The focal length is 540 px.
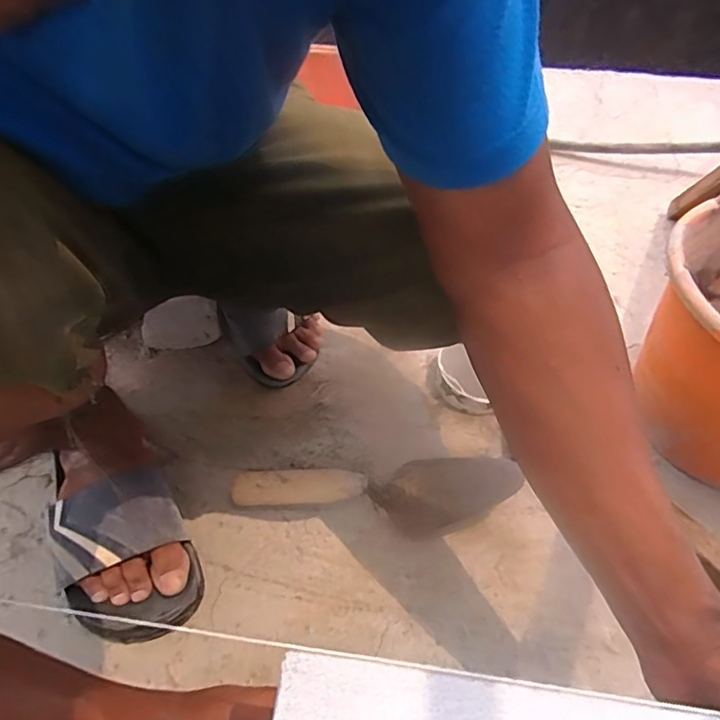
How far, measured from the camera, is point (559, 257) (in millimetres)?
311

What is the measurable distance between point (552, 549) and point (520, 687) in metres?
0.29

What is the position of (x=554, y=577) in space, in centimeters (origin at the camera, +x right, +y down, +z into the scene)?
(18.9, 21.1, 52.6)

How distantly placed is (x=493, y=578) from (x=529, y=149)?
407 millimetres

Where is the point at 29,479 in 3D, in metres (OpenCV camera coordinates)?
(-0.359, 0.130, 0.588)

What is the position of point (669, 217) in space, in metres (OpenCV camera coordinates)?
(0.527, -0.242, 0.921)

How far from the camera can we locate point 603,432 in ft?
1.04

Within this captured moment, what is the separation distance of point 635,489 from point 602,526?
0.03 m

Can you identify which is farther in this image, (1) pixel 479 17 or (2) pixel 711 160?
(2) pixel 711 160

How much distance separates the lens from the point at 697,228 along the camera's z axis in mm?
579

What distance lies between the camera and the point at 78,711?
1.128 feet

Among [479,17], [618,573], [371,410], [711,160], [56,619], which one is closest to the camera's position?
[479,17]

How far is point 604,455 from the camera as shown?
0.32 meters

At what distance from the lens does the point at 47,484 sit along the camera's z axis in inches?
23.02

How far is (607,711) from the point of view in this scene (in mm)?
270

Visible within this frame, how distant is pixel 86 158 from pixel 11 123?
1.63 inches

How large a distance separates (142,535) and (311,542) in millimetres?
160

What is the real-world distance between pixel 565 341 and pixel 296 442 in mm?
385

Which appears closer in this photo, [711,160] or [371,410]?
[371,410]

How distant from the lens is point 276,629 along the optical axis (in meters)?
0.49

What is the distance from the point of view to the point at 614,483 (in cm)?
32.3

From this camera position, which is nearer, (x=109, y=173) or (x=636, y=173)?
(x=109, y=173)

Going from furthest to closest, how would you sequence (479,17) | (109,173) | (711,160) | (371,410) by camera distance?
1. (711,160)
2. (371,410)
3. (109,173)
4. (479,17)
